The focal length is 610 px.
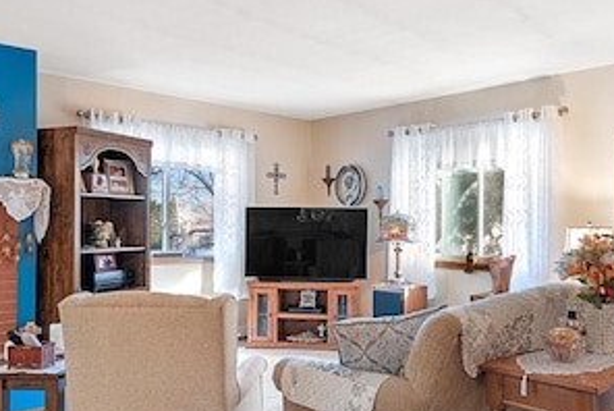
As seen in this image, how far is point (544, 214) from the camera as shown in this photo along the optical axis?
14.8 feet

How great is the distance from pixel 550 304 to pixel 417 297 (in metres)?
2.70

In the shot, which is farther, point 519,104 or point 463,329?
point 519,104

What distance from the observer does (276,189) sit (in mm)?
6394

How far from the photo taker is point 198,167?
5.74 m

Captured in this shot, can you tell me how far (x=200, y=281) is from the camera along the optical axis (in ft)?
19.1

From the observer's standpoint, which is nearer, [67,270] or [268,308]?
[67,270]

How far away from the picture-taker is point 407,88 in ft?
16.9

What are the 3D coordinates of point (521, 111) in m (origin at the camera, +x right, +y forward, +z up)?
(1.69, 4.71, 0.73)

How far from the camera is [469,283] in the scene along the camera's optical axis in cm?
521

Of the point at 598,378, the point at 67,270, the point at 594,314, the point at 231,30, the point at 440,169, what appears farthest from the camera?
the point at 440,169

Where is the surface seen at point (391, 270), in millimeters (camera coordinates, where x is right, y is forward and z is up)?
(818, 5819, -630)

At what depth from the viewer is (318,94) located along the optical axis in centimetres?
539

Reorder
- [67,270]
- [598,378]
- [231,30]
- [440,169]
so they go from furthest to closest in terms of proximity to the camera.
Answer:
[440,169], [67,270], [231,30], [598,378]

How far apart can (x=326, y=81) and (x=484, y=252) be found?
6.41ft

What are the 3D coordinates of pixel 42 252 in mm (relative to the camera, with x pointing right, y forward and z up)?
(-1877, 4489, -338)

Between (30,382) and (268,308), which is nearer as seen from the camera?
(30,382)

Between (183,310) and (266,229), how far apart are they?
353cm

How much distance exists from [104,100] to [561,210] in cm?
374

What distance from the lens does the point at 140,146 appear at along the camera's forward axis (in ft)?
16.2

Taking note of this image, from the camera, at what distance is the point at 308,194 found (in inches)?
265

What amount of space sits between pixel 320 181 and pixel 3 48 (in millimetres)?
3333

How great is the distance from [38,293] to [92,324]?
2352 mm
